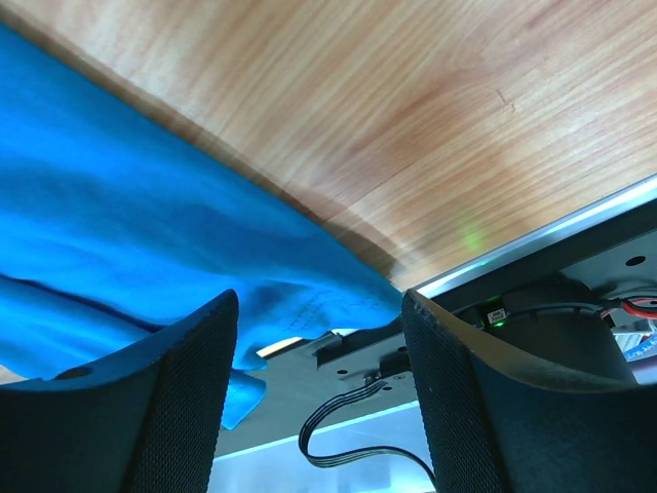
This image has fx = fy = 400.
Question: Please tell me whether pixel <578, 102> or pixel <180, 272> is farther from the camera.
Answer: pixel <180, 272>

Question: Please tell me whether pixel <479, 333> or pixel <498, 420> is farther from the camera.
Answer: pixel <479, 333>

Question: Taking depth into account, what's the distance between pixel <180, 272> and pixel <246, 23>? Roughly is fine. Spell it out.
Answer: nine centimetres

Question: What depth would a depth sensor at the camera report for pixel <246, 23>? Roughly is fine. Spell it out.
Answer: nine centimetres

Question: Along the viewing direction, how far away is pixel <432, 61>? Roughly is fine. Spell it out.
Answer: nine centimetres

Question: What's the distance from my viewpoint to pixel <43, 85>? Roughly is fine. Spell it out.
Answer: nine centimetres

Question: How far apart are pixel <578, 102> and pixel <43, 85> in real space, point to point? Roughly is fine. Spell it out.
Answer: thirteen centimetres

